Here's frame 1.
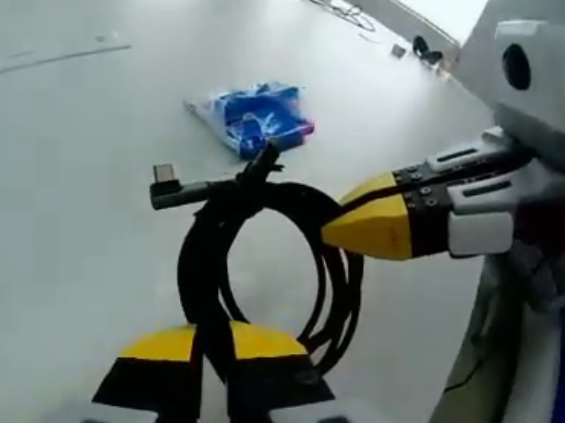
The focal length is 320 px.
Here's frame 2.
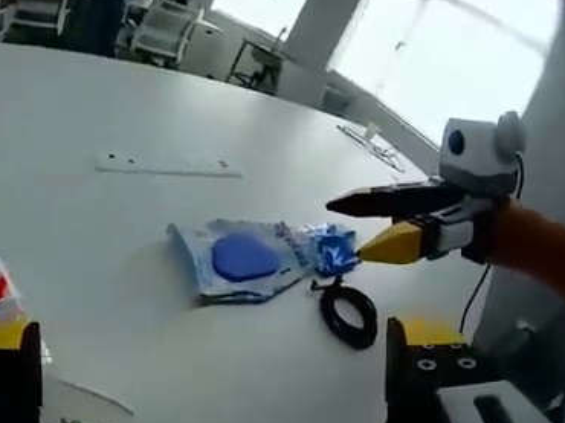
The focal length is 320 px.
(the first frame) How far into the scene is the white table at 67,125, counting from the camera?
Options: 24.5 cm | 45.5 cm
24.5 cm

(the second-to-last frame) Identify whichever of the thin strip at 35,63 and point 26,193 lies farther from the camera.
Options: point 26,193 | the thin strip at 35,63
the thin strip at 35,63

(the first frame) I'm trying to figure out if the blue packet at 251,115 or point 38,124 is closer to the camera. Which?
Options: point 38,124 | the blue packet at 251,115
point 38,124

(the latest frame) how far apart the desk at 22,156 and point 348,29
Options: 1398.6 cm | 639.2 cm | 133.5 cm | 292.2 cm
292.2 cm

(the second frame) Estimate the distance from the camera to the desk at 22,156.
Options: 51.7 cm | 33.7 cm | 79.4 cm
33.7 cm

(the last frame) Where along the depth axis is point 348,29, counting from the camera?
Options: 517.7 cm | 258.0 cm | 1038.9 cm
258.0 cm

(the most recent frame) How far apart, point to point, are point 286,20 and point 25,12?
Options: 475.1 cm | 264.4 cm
264.4 cm

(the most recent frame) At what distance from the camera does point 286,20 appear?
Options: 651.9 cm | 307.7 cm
307.7 cm

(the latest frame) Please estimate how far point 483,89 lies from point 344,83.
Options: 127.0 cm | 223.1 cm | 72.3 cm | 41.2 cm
127.0 cm

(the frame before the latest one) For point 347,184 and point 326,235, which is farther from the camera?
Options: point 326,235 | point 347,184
point 347,184

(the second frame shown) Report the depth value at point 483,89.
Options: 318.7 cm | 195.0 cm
195.0 cm

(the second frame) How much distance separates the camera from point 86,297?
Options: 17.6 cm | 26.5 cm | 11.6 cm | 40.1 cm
26.5 cm

